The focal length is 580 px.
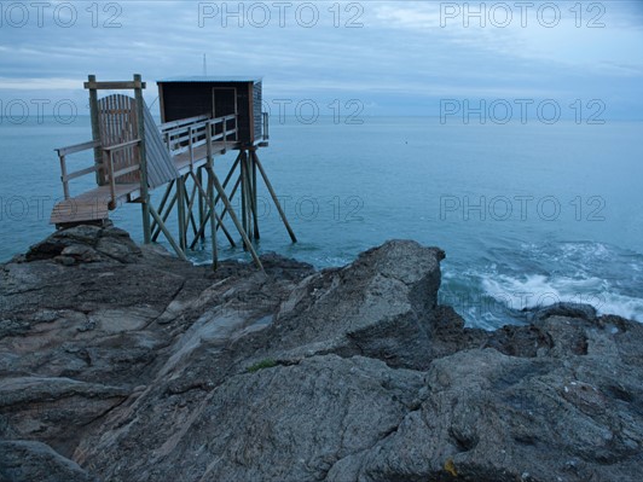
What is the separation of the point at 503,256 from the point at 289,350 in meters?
19.1

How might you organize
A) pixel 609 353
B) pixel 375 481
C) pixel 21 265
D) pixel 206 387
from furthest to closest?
pixel 21 265
pixel 609 353
pixel 206 387
pixel 375 481

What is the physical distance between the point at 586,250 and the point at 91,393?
2324 cm

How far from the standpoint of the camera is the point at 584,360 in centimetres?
563

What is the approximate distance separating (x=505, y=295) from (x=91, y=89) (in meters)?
13.4

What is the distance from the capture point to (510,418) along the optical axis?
4.63m

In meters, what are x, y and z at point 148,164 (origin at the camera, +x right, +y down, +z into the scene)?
(-3.99, -1.75, 13.37)

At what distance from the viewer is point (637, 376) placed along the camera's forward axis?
215 inches

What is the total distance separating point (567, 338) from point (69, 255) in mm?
9672

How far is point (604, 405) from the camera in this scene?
480 cm

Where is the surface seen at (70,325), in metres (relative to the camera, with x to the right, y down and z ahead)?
(-4.23, 1.43, 9.79)

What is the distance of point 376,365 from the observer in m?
6.30

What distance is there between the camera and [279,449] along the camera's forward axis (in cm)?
524

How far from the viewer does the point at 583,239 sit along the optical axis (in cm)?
2803

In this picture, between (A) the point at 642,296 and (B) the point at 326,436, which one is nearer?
(B) the point at 326,436

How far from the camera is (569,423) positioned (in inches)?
179

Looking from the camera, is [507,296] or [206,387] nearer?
[206,387]

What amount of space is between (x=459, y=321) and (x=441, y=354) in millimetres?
1573

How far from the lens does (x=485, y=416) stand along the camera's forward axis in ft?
15.4

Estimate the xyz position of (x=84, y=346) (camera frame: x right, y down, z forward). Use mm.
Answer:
(-3796, 1680, 9281)

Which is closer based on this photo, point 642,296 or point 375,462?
point 375,462

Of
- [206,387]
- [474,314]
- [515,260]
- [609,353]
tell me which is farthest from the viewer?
[515,260]

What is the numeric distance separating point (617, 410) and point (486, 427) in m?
1.15
